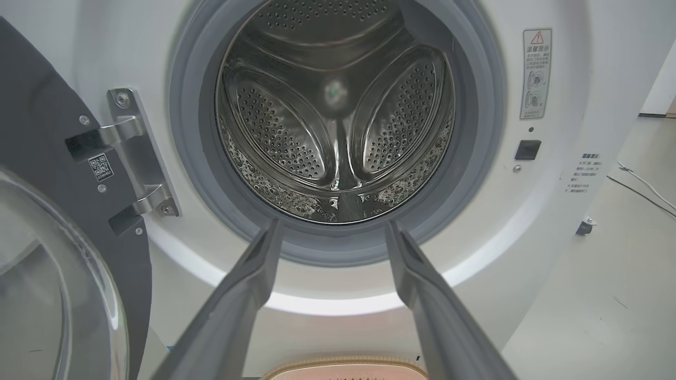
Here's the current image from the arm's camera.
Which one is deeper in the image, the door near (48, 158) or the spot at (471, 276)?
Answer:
Of the two, the spot at (471, 276) and the door near (48, 158), the farther is the spot at (471, 276).
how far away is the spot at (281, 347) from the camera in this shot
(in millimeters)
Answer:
The camera sees the spot at (281, 347) at a depth of 401 mm.
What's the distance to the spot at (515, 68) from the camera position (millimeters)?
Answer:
The picture puts the spot at (515, 68) at a depth of 197 mm.
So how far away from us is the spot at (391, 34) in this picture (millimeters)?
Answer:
The camera sees the spot at (391, 34) at a depth of 503 mm.
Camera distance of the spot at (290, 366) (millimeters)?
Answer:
The camera sees the spot at (290, 366) at a depth of 412 mm.
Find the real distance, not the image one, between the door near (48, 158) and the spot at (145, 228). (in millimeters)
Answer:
Measured point to point, the door near (48, 158) and the spot at (145, 228) are 108 mm apart.
